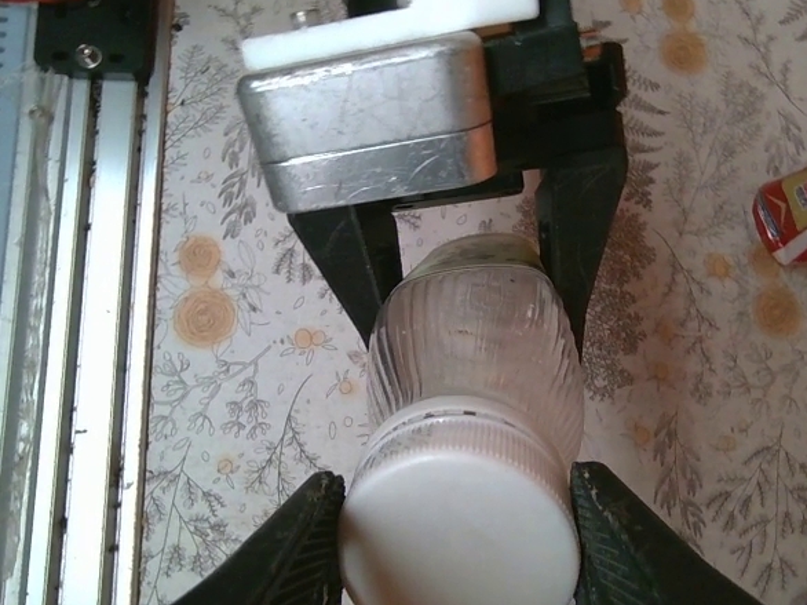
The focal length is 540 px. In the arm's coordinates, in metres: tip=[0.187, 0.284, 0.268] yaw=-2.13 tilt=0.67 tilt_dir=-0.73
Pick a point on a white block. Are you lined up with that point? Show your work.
White block: at (413, 13)
Where the gripper would land if lowered vertically: (453, 493)
Offset right in the image ~ -0.008 m
Offset up in the image ~ 0.077 m
Image right, in the arm's axes = (cos(yaw), sin(yaw)) = (cos(-2.13), sin(-2.13)) = (-0.531, -0.848)
Image up, in the arm's axes = (-sin(yaw), cos(yaw)) = (0.848, -0.531)
Move = offset right * image right + offset up * image up = -0.008 * (-0.531, -0.848) + 0.077 * (0.848, -0.531) = (0.070, -0.034) m
Goal = tip + move = (0.187, 0.284) + (0.070, -0.034) = (0.257, 0.250) m
Distance to move = sqrt(0.070**2 + (-0.034)**2) = 0.078 m
Lined up (within 0.02 m)? 0.078 >= 0.02, so no
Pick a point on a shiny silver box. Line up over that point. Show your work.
Shiny silver box: at (372, 121)
Where the gripper would land if lowered vertically: (453, 493)
Offset right in the image ~ -0.015 m
Offset up in the image ~ 0.059 m
Image right, in the arm's axes = (cos(yaw), sin(yaw)) = (cos(-2.13), sin(-2.13)) = (-0.531, -0.848)
Image up, in the arm's axes = (-sin(yaw), cos(yaw)) = (0.848, -0.531)
Move = offset right * image right + offset up * image up = -0.015 * (-0.531, -0.848) + 0.059 * (0.848, -0.531) = (0.058, -0.019) m
Goal = tip + move = (0.187, 0.284) + (0.058, -0.019) = (0.245, 0.265) m
Distance to move = sqrt(0.058**2 + (-0.019)**2) = 0.061 m
Already lined up (within 0.02 m)? 0.061 >= 0.02, so no
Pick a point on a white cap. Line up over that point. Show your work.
White cap: at (459, 542)
Where the gripper would land if lowered vertically: (453, 493)
Offset right in the image ~ 0.000 m
Offset up in the image ~ -0.007 m
Image right, in the arm's axes = (cos(yaw), sin(yaw)) = (cos(-2.13), sin(-2.13)) = (-0.531, -0.848)
Image up, in the arm's axes = (-sin(yaw), cos(yaw)) = (0.848, -0.531)
Move = offset right * image right + offset up * image up = 0.000 * (-0.531, -0.848) + (-0.007) * (0.848, -0.531) = (-0.006, 0.004) m
Goal = tip + move = (0.187, 0.284) + (-0.006, 0.004) = (0.181, 0.288) m
Distance to move = sqrt((-0.006)**2 + 0.004**2) = 0.007 m
Already lined up (within 0.02 m)? 0.007 < 0.02, so yes
